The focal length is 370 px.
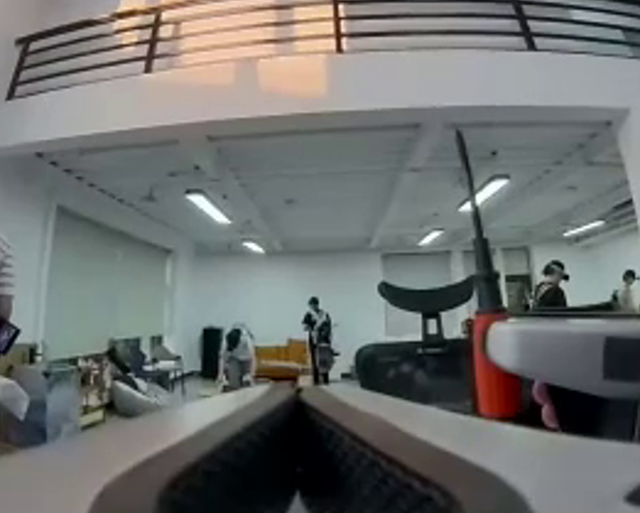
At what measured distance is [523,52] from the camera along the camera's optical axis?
2288 millimetres

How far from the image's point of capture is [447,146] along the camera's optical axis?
3.42m

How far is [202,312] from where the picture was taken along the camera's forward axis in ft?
22.97

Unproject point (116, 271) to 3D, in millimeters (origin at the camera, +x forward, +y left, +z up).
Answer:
(5213, 3098, -277)

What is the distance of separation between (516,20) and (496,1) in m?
0.25

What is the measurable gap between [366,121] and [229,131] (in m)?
1.01

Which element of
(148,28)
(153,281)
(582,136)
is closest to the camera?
(148,28)

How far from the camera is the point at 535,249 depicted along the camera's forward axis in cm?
685.3

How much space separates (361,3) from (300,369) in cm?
632.3

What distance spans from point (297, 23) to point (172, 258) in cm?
543.8

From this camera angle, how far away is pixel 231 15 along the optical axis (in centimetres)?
270.7

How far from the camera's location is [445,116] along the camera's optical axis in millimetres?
2464

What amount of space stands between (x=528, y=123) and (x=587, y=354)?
3664 millimetres

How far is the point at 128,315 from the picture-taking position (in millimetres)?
5620

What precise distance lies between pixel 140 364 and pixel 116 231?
2.37 meters

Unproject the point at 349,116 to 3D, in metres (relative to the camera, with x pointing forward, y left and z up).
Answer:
(2.406, -0.208, 0.953)

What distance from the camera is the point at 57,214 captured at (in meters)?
3.81

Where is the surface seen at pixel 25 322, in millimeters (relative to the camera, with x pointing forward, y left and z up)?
(3272, 3085, -781)

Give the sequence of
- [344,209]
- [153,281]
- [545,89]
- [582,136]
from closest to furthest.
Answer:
[545,89] < [582,136] < [344,209] < [153,281]

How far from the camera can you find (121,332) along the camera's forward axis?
539.5 centimetres

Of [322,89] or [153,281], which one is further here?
[153,281]

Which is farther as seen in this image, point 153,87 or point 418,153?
point 418,153

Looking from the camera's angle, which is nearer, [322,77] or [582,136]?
[322,77]
